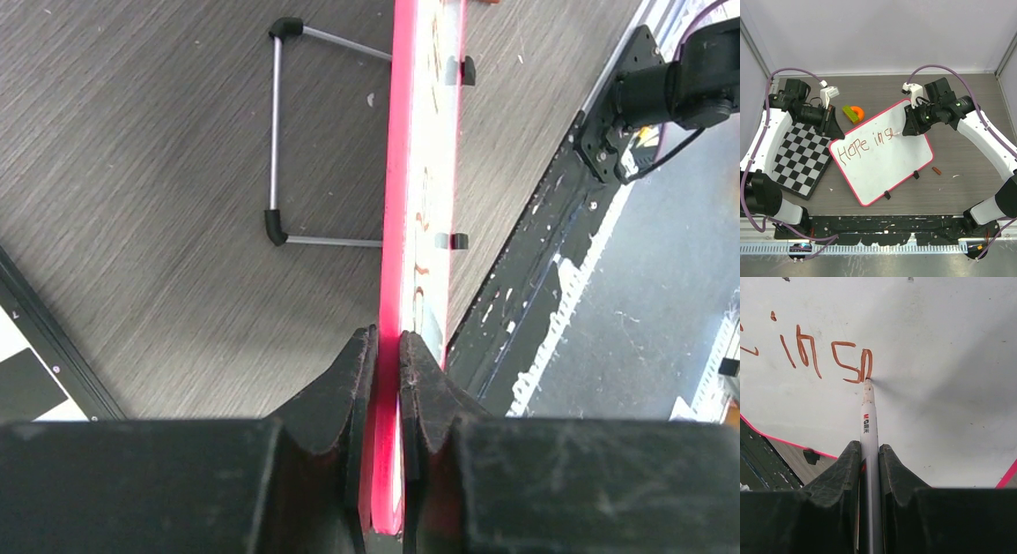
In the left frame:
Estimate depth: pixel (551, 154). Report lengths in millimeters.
I'd say 512 mm.
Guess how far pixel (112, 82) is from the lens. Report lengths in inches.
That's 11.7 in.
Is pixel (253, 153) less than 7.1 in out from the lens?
no
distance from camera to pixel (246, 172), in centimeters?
I'd say 34.2 cm.
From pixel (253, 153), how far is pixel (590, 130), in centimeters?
Straight line: 37.7 cm.
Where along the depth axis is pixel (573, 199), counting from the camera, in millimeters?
534 mm.
